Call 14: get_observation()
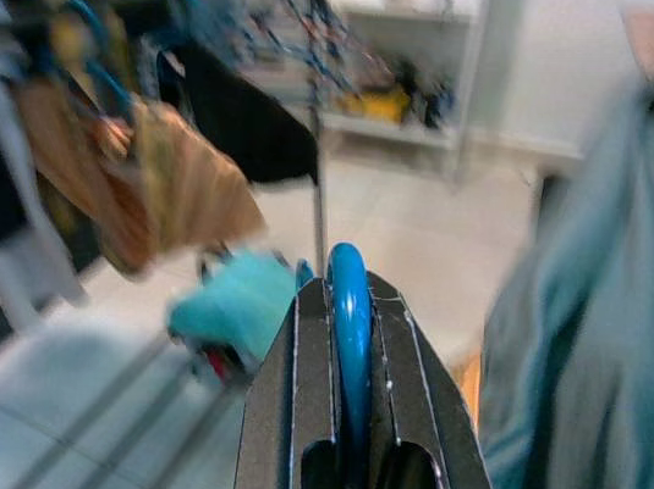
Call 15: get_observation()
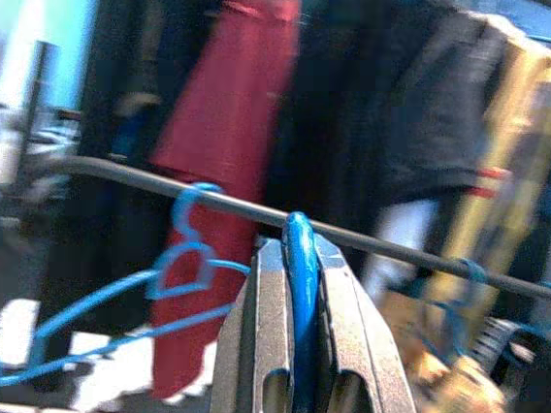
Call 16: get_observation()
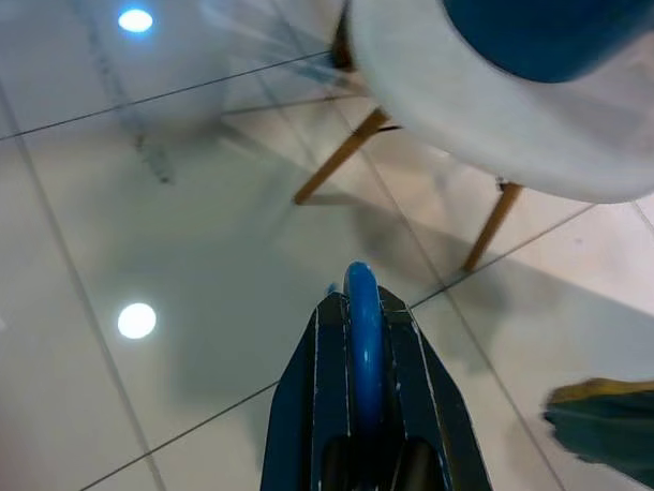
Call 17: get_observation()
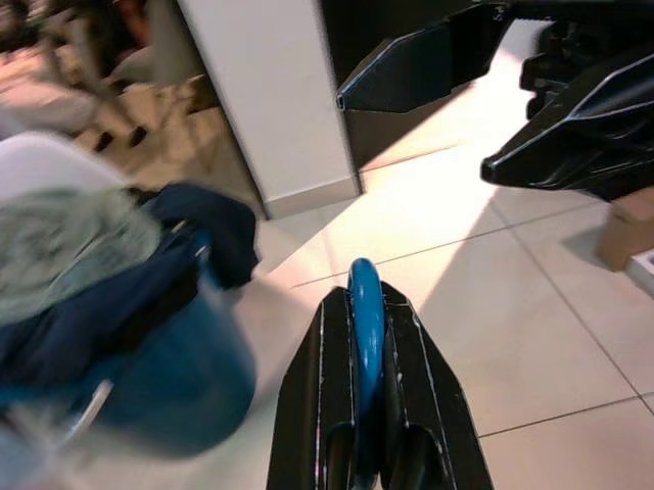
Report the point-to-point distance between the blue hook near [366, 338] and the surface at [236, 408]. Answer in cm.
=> Straight line: 91.0 cm.
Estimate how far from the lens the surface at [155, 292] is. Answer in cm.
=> Around 47.6 cm.
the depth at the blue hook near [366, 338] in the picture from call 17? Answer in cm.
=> The camera is 8.0 cm from the blue hook near [366, 338] in the picture from call 17.
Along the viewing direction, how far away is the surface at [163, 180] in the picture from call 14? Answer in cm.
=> 50.9 cm from the camera.
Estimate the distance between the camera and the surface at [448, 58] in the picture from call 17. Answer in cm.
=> The surface at [448, 58] in the picture from call 17 sits about 17.0 cm away.
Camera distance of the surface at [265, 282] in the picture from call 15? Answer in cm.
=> That's 8.4 cm.
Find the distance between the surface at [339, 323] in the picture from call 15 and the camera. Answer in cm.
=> The camera is 7.5 cm from the surface at [339, 323] in the picture from call 15.
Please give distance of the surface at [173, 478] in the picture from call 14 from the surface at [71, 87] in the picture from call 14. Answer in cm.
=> The distance is about 78.6 cm.
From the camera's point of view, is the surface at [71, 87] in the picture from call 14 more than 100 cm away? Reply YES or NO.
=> NO.
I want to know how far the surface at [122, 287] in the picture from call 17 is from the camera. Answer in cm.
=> 45.9 cm or so.
